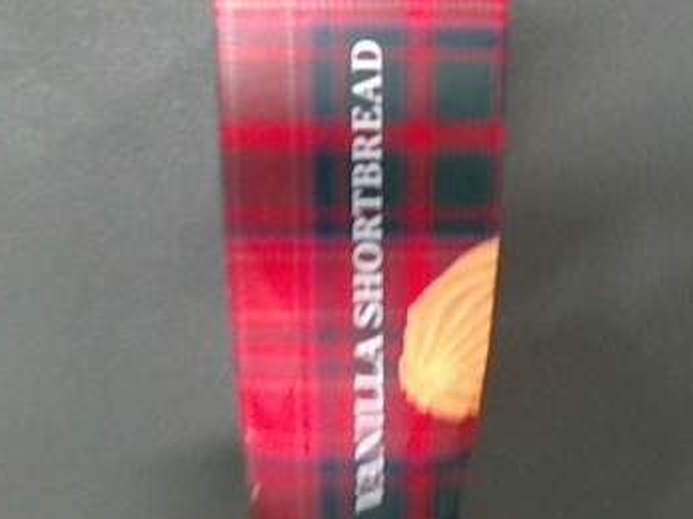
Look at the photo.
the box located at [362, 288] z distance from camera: 4.5in
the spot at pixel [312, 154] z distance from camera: 4.4in
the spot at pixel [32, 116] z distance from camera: 8.2in
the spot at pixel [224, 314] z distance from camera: 8.6in
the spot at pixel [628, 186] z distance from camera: 8.3in
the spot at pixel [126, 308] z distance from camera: 8.6in
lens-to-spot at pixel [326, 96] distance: 4.3in
